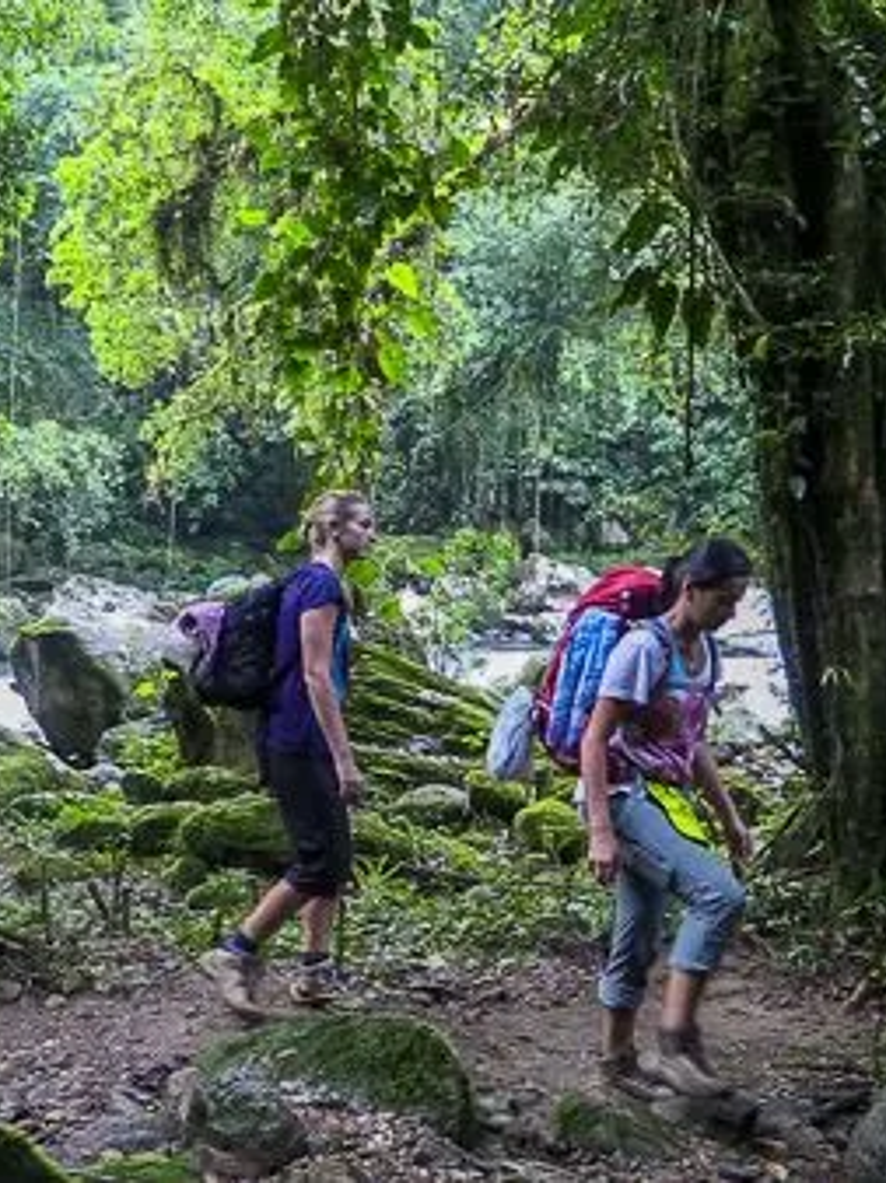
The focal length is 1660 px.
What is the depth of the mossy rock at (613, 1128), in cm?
468.0
